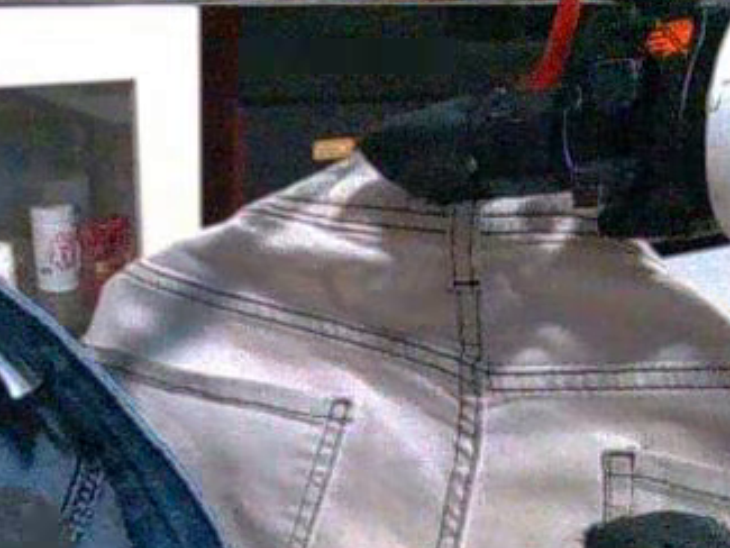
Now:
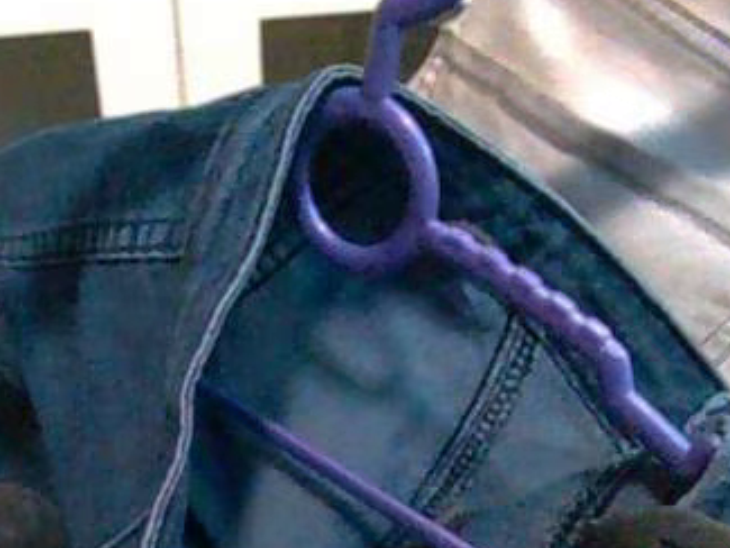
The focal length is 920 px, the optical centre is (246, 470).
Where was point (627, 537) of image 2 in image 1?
on the gripper
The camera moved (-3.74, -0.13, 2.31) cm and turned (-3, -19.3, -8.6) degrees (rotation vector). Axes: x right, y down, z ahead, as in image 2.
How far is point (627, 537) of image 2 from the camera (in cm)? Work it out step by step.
Match in image 1: it moves with the camera, so can't triangulate
Estimated depth ≈ 9.1 cm
